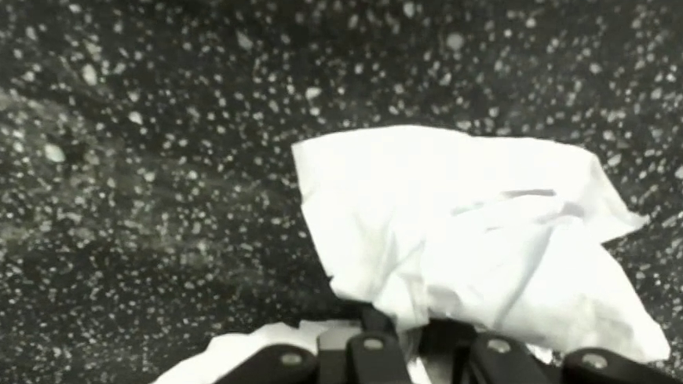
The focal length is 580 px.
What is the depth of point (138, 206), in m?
0.160
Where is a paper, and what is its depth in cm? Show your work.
Position in the image: (461, 221)
Opposite edges: (473, 323), (493, 138)
Size in the image = √((493 − 473)² + (323 − 138)²) = 186 px
True size ≈ 4.6 cm
Depth = focal length × true size ÷ size in the image = 580 × 4.6 ÷ 186 = 14.3 cm
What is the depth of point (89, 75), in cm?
13.8
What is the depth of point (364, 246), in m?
0.150
